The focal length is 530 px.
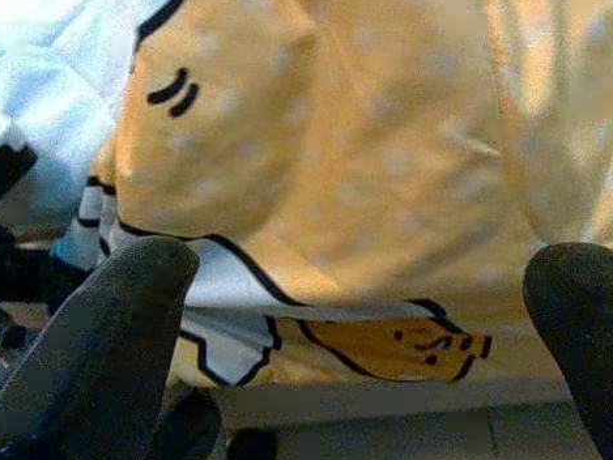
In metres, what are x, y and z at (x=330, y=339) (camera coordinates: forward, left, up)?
(0.326, -0.014, -0.067)

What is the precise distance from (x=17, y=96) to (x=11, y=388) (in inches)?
9.55

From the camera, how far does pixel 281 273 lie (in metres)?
0.264

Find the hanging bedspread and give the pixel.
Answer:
[348, 107]

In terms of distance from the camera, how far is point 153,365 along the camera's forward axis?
0.272 feet

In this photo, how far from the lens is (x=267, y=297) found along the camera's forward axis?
0.269 meters

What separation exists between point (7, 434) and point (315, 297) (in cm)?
21.0

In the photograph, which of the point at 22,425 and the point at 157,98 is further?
the point at 157,98

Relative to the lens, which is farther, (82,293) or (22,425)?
(82,293)

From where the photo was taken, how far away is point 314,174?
0.781 ft

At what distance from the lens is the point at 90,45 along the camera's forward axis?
0.262 m

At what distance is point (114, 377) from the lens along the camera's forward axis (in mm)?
69

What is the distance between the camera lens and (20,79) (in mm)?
263

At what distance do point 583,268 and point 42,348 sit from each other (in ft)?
0.265

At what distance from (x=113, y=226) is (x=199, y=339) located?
85mm

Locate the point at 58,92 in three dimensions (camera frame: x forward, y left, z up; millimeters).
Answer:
(262, 122, 68)

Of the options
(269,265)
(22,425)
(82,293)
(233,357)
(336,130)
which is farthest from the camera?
(233,357)

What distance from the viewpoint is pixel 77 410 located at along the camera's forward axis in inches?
2.41
